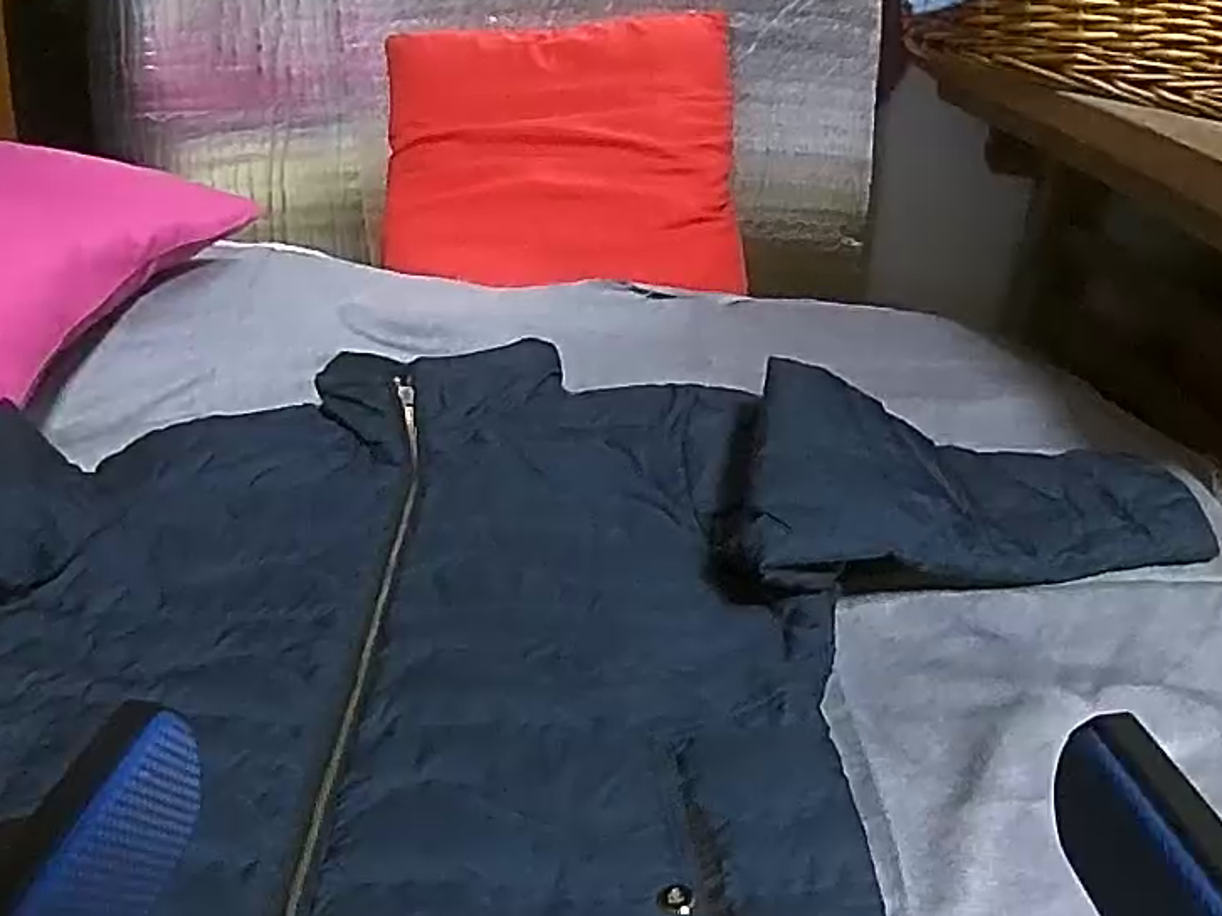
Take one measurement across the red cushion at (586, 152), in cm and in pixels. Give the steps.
True span ≈ 38.9 cm
Opposite edges: (390, 152), (732, 152)
Span in the image = 732 - 390 = 342 px
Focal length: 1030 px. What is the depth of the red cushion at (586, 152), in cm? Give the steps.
Distance from the camera = focal length × true span / span in the image = 1030 × 38.9 / 342 = 117.2 cm
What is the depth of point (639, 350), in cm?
89.2
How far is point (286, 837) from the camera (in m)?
0.392
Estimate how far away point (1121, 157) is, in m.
0.731
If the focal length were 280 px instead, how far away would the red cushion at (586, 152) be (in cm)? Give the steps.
Distance from the camera = focal length × true span / span in the image = 280 × 38.9 / 342 = 31.8 cm
